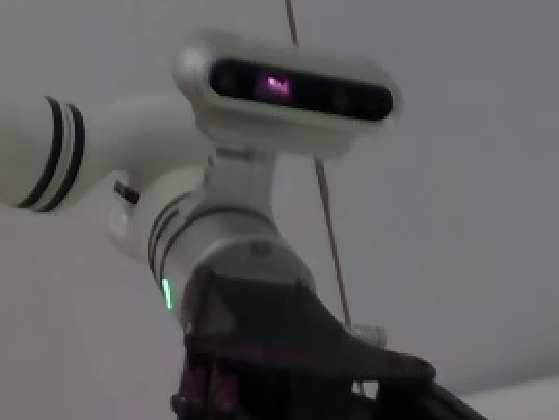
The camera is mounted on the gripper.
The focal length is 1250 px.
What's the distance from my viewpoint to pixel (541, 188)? About 0.85 m
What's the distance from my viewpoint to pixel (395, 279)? About 0.85 m
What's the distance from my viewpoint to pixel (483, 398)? About 0.85 m
